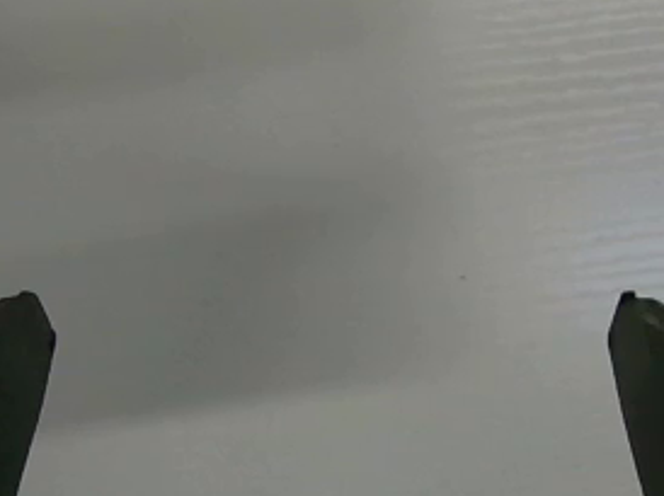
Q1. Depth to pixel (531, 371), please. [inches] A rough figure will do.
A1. 9 in

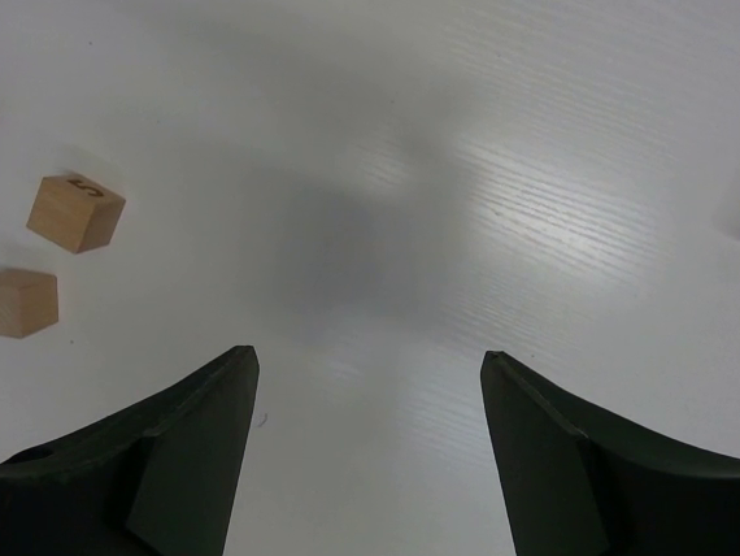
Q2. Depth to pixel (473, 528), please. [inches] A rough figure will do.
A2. 12 in

